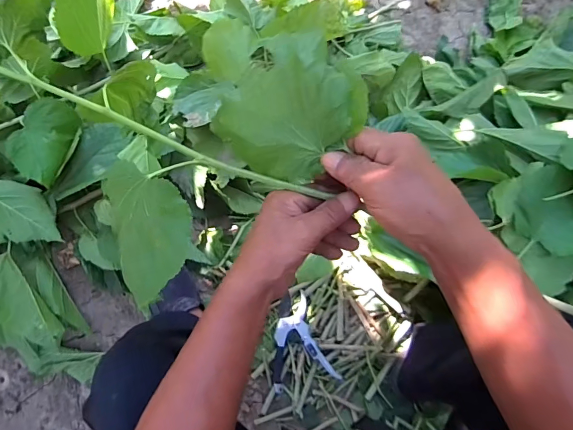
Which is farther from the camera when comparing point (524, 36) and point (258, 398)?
point (524, 36)

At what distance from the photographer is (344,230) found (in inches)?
15.32

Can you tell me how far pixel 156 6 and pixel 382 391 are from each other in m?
1.096

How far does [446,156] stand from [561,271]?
0.860 feet

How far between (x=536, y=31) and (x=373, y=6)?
41.4 centimetres

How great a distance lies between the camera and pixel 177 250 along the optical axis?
0.345 meters

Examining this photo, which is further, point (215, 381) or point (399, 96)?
point (399, 96)

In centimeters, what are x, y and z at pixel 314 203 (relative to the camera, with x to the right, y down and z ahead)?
(2.3, -1.1, 37.0)

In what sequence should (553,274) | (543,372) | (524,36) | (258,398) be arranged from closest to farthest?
(543,372) → (553,274) → (258,398) → (524,36)

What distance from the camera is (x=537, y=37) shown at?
1095 millimetres

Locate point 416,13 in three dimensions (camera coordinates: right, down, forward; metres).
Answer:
(0.345, -0.548, 1.130)

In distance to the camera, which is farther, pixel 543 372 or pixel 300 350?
pixel 300 350

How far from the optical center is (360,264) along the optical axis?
32.39 inches

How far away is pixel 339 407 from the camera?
0.820 m

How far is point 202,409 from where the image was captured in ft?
1.029

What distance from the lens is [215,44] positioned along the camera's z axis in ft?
1.174

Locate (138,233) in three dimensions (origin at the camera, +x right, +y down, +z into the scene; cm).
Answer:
(-13.7, 1.7, 35.3)

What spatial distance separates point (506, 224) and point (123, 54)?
2.778ft

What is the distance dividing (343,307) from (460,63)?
2.272 feet

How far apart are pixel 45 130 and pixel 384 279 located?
735 millimetres

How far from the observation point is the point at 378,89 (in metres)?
0.965

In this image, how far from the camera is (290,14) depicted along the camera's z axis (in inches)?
31.74

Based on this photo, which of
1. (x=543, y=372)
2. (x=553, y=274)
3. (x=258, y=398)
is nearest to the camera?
(x=543, y=372)
